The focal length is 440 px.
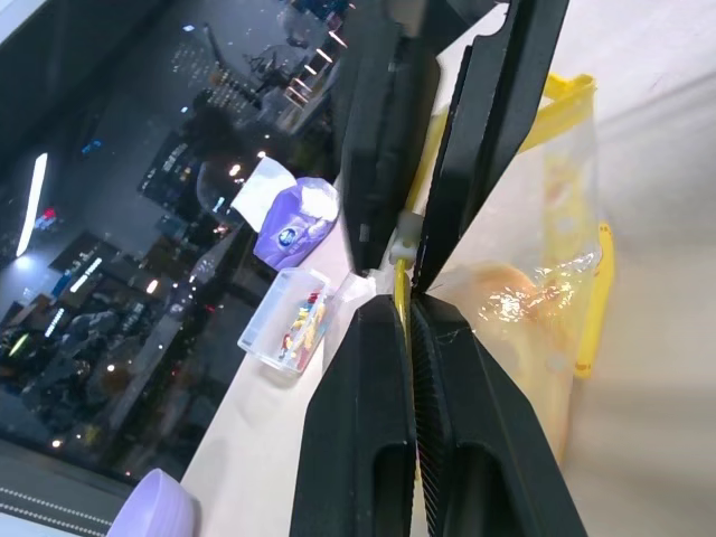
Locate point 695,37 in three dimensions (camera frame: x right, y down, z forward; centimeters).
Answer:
(19.7, -13.8, 25.0)

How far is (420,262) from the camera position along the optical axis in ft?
0.307

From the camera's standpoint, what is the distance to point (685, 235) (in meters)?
0.185

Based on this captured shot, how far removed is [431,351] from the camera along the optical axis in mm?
73

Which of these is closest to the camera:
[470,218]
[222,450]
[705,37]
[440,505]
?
[440,505]

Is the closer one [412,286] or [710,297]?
[412,286]

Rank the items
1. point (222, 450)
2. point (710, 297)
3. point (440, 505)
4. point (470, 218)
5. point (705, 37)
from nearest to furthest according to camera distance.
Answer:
1. point (440, 505)
2. point (470, 218)
3. point (710, 297)
4. point (705, 37)
5. point (222, 450)

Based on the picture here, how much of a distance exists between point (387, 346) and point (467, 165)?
0.124ft

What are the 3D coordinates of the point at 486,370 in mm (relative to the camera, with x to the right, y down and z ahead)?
(21, 15, 69)

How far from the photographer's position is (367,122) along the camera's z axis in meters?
0.090

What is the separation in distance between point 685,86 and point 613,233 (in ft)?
0.324

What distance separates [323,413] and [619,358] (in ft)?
0.522

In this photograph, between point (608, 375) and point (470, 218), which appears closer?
point (470, 218)

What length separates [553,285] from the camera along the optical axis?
19.5 centimetres

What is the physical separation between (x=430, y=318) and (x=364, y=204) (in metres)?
0.028

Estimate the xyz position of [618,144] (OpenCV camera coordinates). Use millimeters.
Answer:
(152, -75, 251)

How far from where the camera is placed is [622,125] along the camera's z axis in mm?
257

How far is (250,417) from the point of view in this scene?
0.483m

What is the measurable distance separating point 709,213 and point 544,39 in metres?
0.156

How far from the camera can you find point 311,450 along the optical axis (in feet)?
0.202

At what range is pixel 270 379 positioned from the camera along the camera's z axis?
1.633ft

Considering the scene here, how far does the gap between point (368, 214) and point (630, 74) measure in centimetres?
27.9

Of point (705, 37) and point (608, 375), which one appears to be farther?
point (705, 37)
